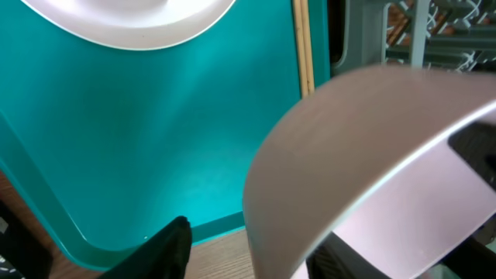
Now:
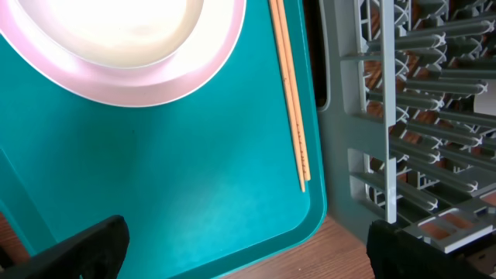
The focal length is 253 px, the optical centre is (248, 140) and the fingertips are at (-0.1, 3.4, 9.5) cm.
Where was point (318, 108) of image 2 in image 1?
[332, 63]
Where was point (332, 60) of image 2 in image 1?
[353, 5]
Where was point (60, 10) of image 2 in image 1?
out of view
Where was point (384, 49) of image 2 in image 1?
out of view
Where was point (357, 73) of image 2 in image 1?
[381, 18]
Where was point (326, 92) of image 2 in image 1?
[342, 45]
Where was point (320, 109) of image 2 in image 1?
[334, 65]
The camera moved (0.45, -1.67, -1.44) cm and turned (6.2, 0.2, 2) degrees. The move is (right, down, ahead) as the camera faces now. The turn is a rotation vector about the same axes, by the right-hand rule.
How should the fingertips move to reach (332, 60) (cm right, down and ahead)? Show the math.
In image 1: (353, 5)
Lens distortion: small
Corrected for the turn = (353, 5) rotated by (-6.2, -0.2, -2) degrees = (343, 35)
Disparity in y = 35 - 60 = -25 px
Pixels from centre = 35 - 140 = -105 px
Depth = (focal length × move down - pixels from centre × move ahead) / disparity = (253 × (-1.67) - (-105) × (-1.44)) / (-25) = (-422.51 - 151.2) / (-25) = -573.71 / (-25) = 22.9 cm
Right of the camera = (x - centre x) × depth / focal length = (332 - 248) × 22.9 / 253 = 7.6 cm
Down from the camera = (y - centre y) × depth / focal length = (60 - 140) × 22.9 / 253 = -7.2 cm
Offset = (right, down, depth) - fingertips = (7.6, -7.2, 22.9) - (-0.1, 3.4, 9.5) = (7.7, -10.6, 13.4) cm
Would the fingertips close on that exact spot? no
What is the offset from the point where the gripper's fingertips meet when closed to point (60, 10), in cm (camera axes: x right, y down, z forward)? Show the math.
In image 1: out of view, so can't triangulate
Estimated depth ≈ 19.4 cm
Right of the camera ≈ -14.6 cm
Down from the camera ≈ -10.1 cm
Offset = (right, down, depth) - fingertips = (-14.6, -10.1, 19.4) - (-0.1, 3.4, 9.5) = (-14.5, -13.5, 9.9) cm
Would the fingertips close on that exact spot? no
